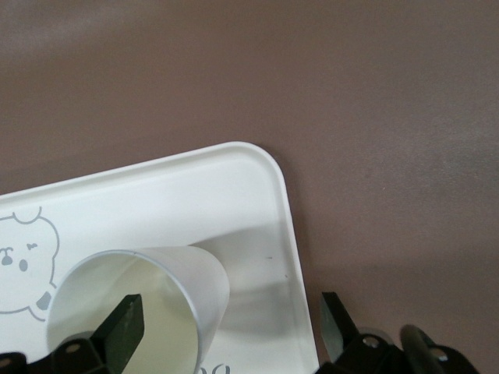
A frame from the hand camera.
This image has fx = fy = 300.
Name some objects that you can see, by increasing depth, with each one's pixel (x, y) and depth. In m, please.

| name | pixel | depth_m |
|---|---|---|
| white cup | [184, 291] | 0.132 |
| white tray | [228, 200] | 0.209 |

